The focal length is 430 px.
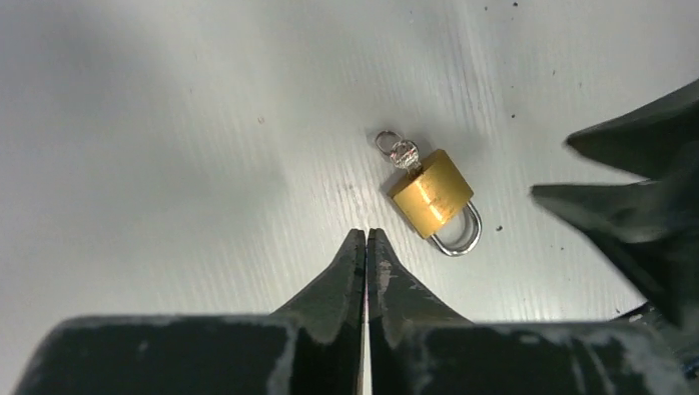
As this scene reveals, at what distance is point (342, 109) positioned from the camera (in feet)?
0.684

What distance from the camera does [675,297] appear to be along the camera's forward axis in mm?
151

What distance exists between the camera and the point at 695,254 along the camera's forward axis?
13.6cm

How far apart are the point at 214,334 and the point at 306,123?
17.7 cm

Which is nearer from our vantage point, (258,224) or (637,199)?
(637,199)

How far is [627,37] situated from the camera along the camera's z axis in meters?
0.246

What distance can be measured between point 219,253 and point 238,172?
0.039 meters

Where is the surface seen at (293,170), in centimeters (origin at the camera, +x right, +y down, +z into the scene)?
(-2.6, -1.3, 20.8)

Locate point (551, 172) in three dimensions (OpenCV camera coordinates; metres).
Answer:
(0.119, -0.015, 0.249)

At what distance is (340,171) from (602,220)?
11.6 centimetres

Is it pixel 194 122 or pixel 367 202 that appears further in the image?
pixel 367 202

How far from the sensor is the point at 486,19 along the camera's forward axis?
0.719 ft

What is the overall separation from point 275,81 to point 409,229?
101 millimetres

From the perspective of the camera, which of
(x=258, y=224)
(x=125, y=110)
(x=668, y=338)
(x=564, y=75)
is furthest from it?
(x=668, y=338)

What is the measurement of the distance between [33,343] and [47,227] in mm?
51

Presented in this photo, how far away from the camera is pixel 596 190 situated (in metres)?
0.156

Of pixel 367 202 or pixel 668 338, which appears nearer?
pixel 367 202

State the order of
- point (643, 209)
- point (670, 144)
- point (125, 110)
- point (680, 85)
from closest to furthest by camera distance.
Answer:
point (643, 209) → point (670, 144) → point (125, 110) → point (680, 85)

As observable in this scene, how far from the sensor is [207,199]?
20.0 centimetres

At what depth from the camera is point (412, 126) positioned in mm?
220

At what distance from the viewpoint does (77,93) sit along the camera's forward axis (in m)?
0.178

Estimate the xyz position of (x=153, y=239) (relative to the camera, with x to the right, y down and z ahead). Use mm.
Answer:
(-87, 19, 197)

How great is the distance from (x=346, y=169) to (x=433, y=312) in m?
0.140
